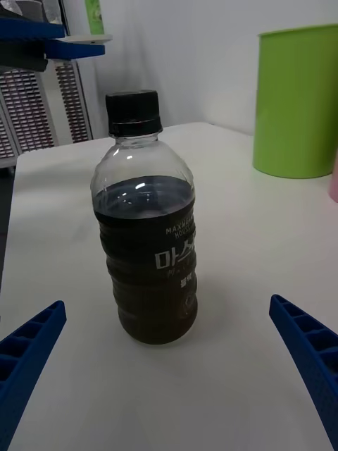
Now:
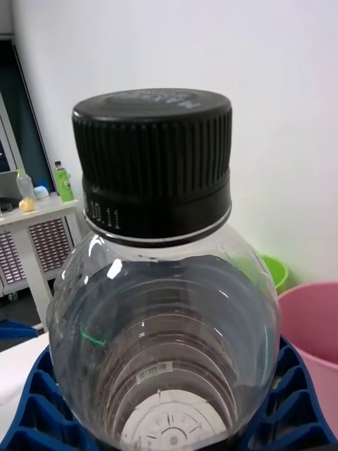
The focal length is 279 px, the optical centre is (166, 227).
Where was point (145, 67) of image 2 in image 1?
out of view
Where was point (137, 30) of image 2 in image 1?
out of view
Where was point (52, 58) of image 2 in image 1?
out of view
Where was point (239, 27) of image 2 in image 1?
out of view
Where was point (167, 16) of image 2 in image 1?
out of view
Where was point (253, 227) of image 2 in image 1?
out of view
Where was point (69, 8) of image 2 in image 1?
out of view
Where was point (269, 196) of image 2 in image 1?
out of view
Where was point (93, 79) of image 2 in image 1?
out of view
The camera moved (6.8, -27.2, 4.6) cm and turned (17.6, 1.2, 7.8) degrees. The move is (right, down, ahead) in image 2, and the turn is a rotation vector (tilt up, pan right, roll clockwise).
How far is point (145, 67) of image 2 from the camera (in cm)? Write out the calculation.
Same point in image 1: out of view, so can't triangulate
Depth ≈ 72.7 cm
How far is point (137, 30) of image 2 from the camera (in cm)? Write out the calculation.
Same point in image 1: out of view, so can't triangulate
Depth ≈ 70.4 cm
